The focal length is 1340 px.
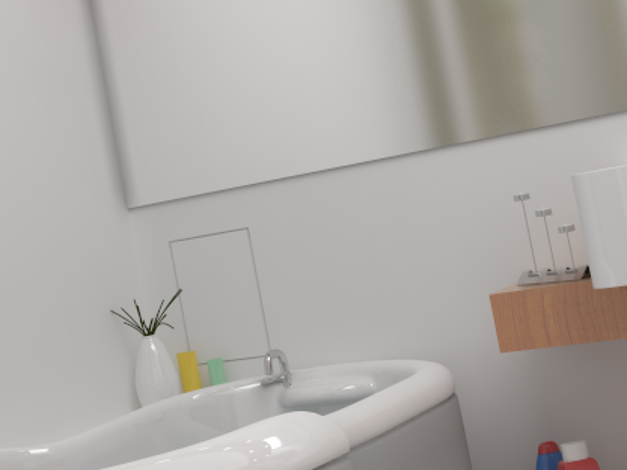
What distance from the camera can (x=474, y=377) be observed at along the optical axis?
10.7 feet

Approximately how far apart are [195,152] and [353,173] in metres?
0.44

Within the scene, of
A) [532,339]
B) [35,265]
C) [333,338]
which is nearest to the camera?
[532,339]

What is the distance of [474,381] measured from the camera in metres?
3.26

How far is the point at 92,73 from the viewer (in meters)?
3.52

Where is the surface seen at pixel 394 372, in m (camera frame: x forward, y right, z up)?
(3.14, 0.18, -0.32)

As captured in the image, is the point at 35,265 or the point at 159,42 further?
the point at 159,42

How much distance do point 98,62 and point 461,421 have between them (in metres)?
1.38

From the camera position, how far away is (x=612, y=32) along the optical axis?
3057 mm

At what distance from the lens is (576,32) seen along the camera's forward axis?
309 centimetres

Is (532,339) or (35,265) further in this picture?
(35,265)

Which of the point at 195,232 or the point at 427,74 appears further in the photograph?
the point at 195,232

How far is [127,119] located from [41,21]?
38 cm

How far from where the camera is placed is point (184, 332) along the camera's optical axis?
3.55m

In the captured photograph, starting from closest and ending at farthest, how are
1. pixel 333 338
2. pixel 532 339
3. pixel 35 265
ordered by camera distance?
pixel 532 339
pixel 35 265
pixel 333 338

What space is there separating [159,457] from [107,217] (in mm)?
1757

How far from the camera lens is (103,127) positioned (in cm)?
353

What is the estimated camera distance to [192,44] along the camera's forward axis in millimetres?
3462

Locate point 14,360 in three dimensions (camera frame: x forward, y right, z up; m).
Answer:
(3.02, -0.68, -0.29)

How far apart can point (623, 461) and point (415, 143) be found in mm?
858

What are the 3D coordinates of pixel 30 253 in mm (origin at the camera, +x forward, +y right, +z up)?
(3140, -671, -47)

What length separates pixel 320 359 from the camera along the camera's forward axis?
3.41 m

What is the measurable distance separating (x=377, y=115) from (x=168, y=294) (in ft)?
2.49
